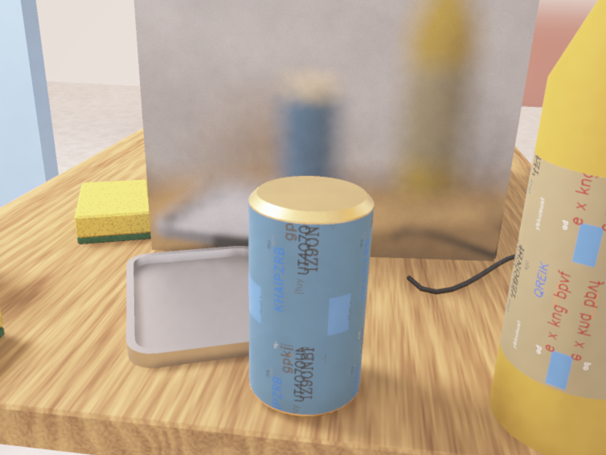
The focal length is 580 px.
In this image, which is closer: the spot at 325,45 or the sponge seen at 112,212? the spot at 325,45
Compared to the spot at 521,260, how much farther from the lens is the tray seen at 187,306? about 13.1 centimetres
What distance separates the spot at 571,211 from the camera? about 26.1 centimetres
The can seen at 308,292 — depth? about 29.1 centimetres
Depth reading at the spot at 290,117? about 47.8 centimetres
